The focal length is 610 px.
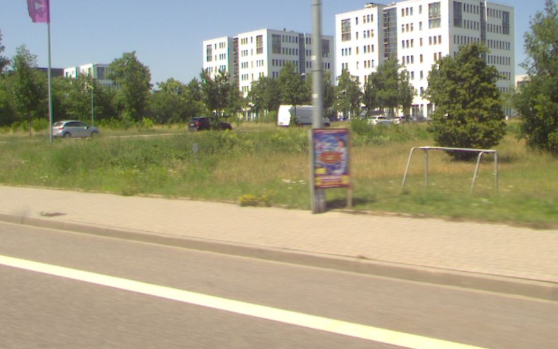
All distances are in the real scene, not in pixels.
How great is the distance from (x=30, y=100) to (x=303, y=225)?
53848 millimetres

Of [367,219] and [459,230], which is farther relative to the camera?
[367,219]

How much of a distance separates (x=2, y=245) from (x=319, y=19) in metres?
5.26

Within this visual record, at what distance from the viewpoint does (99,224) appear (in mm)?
9040

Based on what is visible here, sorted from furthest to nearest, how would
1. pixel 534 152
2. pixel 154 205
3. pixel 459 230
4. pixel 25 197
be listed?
pixel 534 152 > pixel 25 197 > pixel 154 205 > pixel 459 230

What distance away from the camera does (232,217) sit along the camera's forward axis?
9.32m

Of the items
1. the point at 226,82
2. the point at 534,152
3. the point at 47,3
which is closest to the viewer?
the point at 47,3

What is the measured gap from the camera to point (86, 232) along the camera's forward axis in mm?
9106

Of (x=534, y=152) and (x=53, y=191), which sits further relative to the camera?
(x=534, y=152)

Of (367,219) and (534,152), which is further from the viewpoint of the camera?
(534,152)

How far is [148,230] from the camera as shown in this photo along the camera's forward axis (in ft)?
27.9

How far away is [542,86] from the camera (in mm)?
45934

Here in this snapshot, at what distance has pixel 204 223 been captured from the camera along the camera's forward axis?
8.88 metres

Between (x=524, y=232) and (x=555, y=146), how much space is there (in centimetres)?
4168

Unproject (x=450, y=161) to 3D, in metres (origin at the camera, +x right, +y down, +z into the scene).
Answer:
(12.34, -0.91, 43.12)

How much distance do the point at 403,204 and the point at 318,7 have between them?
3.23 m

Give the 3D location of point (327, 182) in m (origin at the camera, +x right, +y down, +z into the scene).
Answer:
(0.76, 0.12, 9.43)

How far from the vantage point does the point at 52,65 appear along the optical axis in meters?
42.1

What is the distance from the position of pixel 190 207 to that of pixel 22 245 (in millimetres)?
2837

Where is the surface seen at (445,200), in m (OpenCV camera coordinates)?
(2.66, 0.41, 9.62)

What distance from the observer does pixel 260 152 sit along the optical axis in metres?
48.9

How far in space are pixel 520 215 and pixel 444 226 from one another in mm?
1102

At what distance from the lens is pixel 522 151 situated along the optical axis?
54116mm
